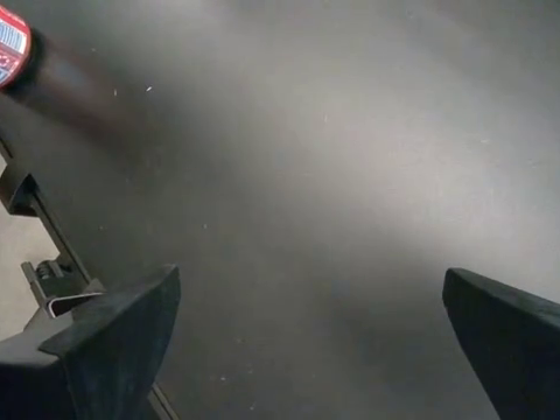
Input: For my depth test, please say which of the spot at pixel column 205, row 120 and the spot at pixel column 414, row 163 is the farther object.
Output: spot at pixel column 205, row 120
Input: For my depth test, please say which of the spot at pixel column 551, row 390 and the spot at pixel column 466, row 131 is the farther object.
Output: spot at pixel column 466, row 131
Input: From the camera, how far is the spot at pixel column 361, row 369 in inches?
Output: 7.9
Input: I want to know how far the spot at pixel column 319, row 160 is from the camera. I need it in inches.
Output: 8.8
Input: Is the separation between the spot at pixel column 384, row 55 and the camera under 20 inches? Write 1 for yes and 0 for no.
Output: 1
